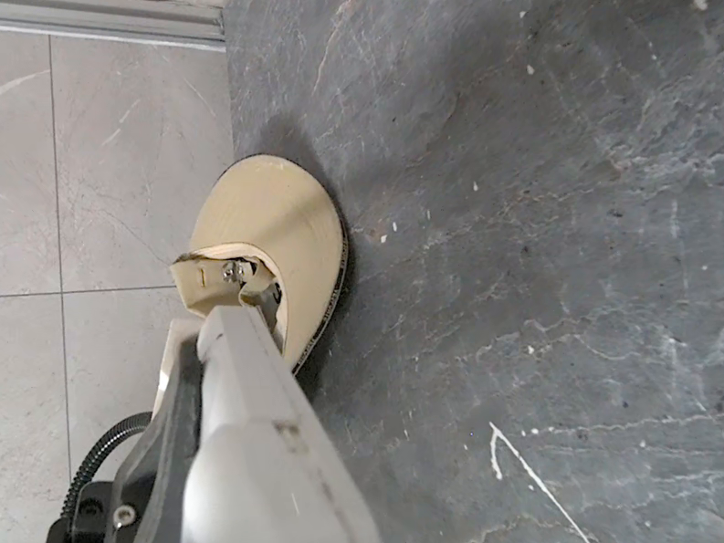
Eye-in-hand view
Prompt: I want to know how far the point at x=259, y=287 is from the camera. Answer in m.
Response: Roughly 0.516 meters from the viewpoint.

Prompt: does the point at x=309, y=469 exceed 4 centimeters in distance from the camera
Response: yes

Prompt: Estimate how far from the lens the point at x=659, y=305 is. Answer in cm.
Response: 24.2 centimeters.

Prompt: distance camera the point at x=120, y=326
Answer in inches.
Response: The camera is 24.7 inches from the point at x=120, y=326.

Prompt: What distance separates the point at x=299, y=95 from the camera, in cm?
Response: Looks like 48.9 centimeters.

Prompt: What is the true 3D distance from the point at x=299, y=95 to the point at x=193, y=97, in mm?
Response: Close to 261 millimeters.

